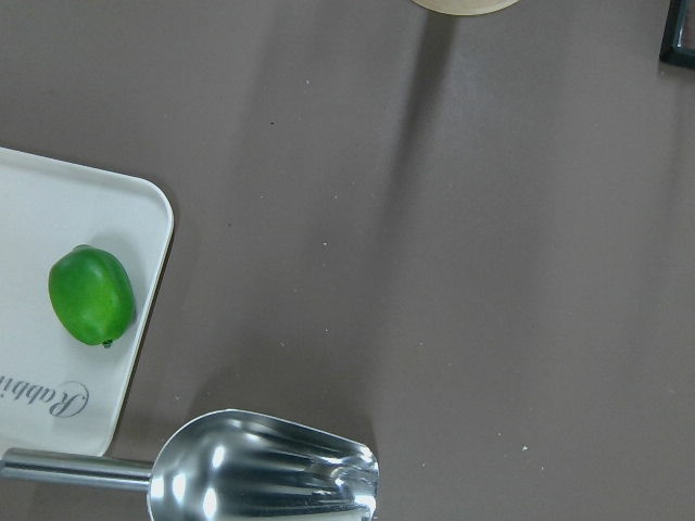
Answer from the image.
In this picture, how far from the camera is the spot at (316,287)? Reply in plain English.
The spot at (316,287) is at a depth of 14.7 inches.
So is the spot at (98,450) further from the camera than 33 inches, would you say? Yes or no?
No
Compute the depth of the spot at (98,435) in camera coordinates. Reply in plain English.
The distance from the camera to the spot at (98,435) comes out to 14.3 inches.
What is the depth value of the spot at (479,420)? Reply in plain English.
The camera is separated from the spot at (479,420) by 14.0 inches.
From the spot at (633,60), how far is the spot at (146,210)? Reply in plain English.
The distance from the spot at (633,60) to the spot at (146,210) is 15.5 inches.
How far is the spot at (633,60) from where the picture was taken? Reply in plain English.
The spot at (633,60) appears at a camera distance of 15.2 inches.
